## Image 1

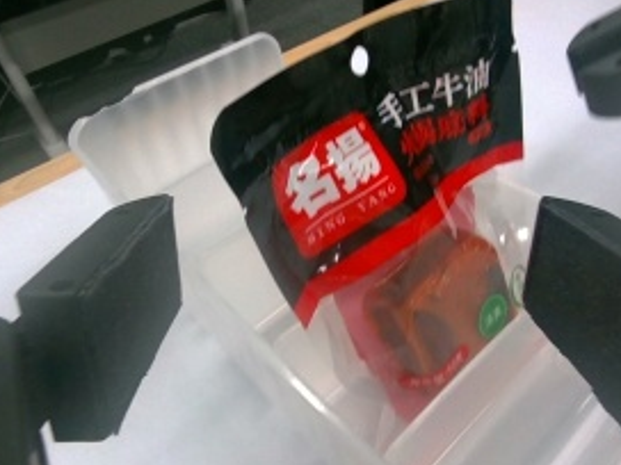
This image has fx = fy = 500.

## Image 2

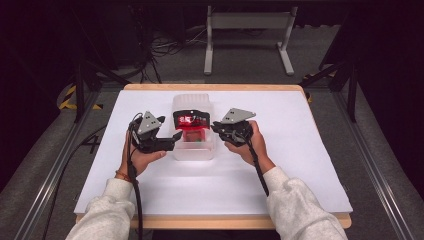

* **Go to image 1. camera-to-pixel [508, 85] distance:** 17.5 cm
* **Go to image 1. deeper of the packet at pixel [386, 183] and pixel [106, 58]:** pixel [106, 58]
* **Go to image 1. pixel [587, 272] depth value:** 8.3 cm
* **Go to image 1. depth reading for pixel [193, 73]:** 25.2 cm
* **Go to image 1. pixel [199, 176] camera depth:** 24.2 cm
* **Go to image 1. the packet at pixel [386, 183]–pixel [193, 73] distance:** 14.2 cm
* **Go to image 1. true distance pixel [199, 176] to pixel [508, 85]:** 14.3 cm
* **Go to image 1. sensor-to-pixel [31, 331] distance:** 7.1 cm
